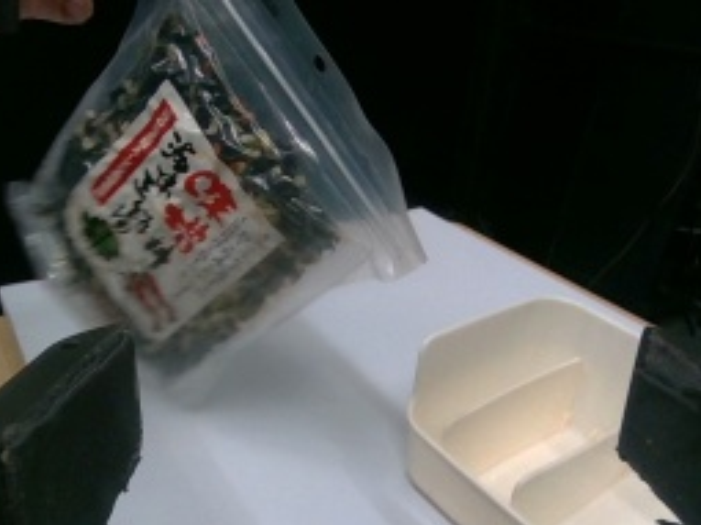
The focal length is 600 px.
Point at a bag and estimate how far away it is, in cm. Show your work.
Location: (210, 202)
Edge pixels: (120, 48), (274, 321)
Span in the image = sqrt((274 - 120)^2 + (321 - 48)^2) = 313 px
Physical span: about 17.2 cm
Distance = focal length * physical span / span in the image = 600 * 17.2 / 313 = 33.0 cm
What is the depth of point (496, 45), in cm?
142.1
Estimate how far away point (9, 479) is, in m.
0.062
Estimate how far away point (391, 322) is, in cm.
52.7
